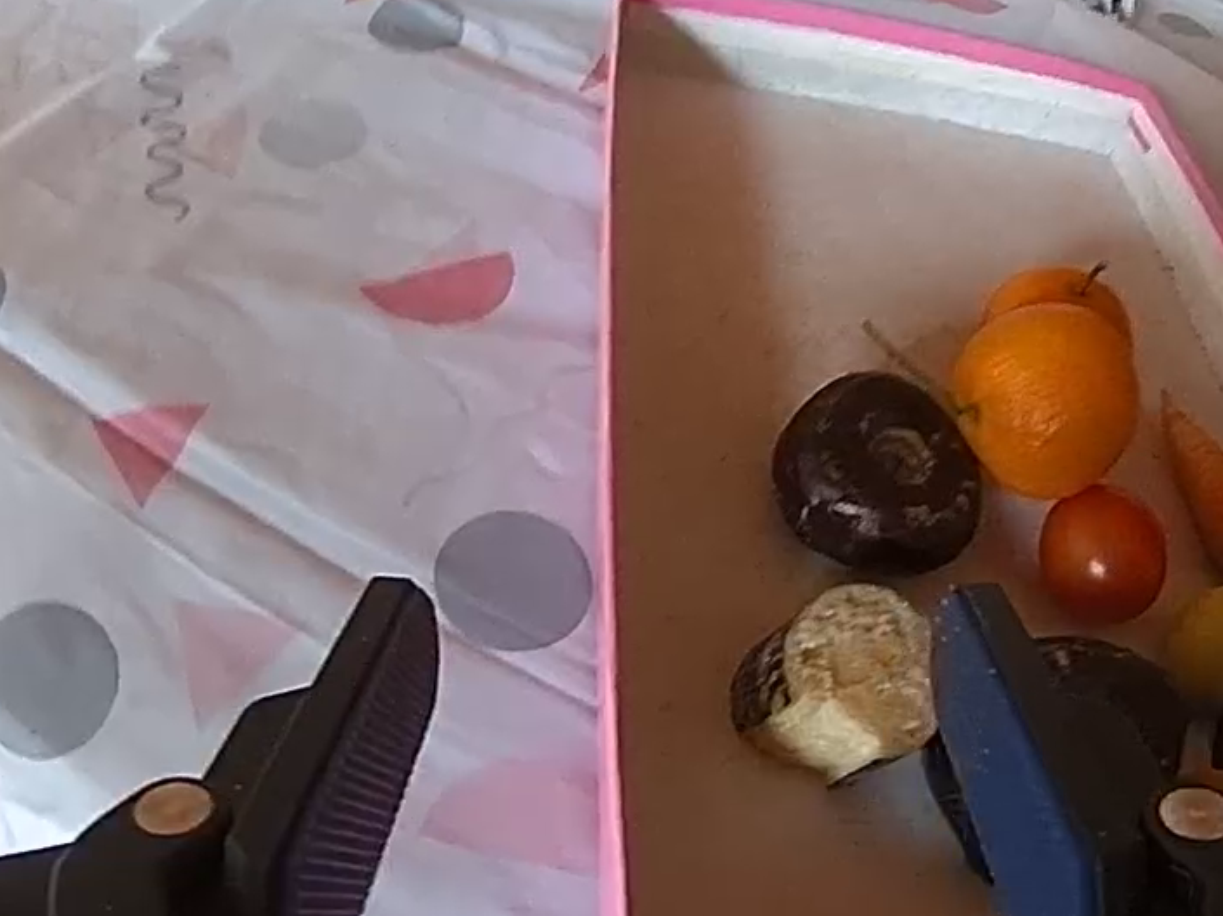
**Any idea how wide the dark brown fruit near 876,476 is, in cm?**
4.4 cm or so.

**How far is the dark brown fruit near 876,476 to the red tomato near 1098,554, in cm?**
Best guess: 5.2 cm.

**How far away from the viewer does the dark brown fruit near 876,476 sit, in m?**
It's roughly 0.207 m from the lens.

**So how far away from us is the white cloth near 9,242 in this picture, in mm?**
About 230 mm from the camera.

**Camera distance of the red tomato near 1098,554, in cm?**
Estimated at 20.8 cm.

